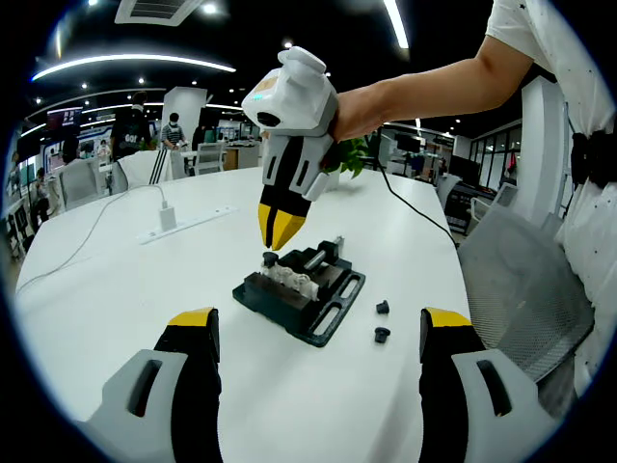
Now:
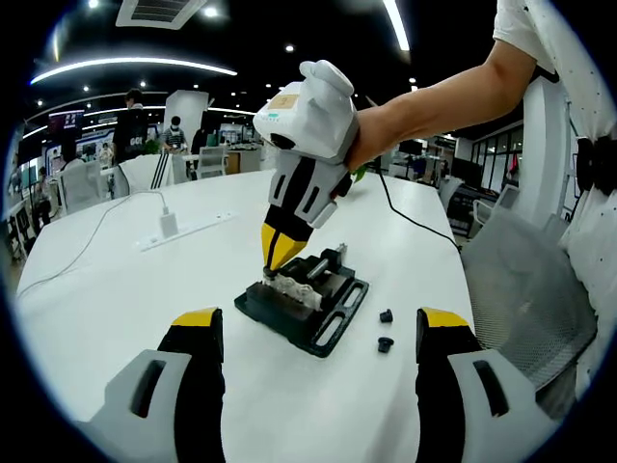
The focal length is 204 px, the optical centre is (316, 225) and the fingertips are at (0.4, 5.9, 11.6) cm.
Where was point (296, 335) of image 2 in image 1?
[293, 324]
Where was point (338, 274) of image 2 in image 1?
[335, 266]
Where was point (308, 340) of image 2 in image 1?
[305, 330]
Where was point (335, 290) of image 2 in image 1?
[332, 281]
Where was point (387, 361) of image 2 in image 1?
[385, 352]
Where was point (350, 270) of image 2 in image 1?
[347, 262]
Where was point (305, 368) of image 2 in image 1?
[302, 359]
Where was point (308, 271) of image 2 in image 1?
[305, 262]
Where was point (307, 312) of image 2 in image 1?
[304, 301]
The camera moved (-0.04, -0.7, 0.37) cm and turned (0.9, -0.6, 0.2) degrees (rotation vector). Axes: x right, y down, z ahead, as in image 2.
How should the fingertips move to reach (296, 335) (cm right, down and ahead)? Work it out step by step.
Same point in image 1: (293, 324)
Lens distortion: too large to triangulate
Depth ≈ 18.7 cm
Right of the camera ≈ -2.0 cm
Down from the camera ≈ 11.3 cm
From the fingertips = (right, down, depth) - fingertips = (-2.0, 11.3, 18.7) - (0.4, 5.9, 11.6) = (-2.4, 5.4, 7.1) cm
Is that point where the fingertips would close? no
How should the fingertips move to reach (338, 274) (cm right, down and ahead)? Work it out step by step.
Same point in image 1: (335, 266)
Lens distortion: small
Corrected for the turn = (335, 266) rotated by (-0.9, 0.6, -0.2) degrees = (337, 269)
Disparity in y = 269 - 274 = -5 px, too small to triangulate
Depth ≈ 29.2 cm
Right of the camera ≈ 3.3 cm
Down from the camera ≈ 7.2 cm
From the fingertips = (right, down, depth) - fingertips = (3.3, 7.2, 29.2) - (0.4, 5.9, 11.6) = (2.9, 1.3, 17.6) cm
Is that point where the fingertips would close? no
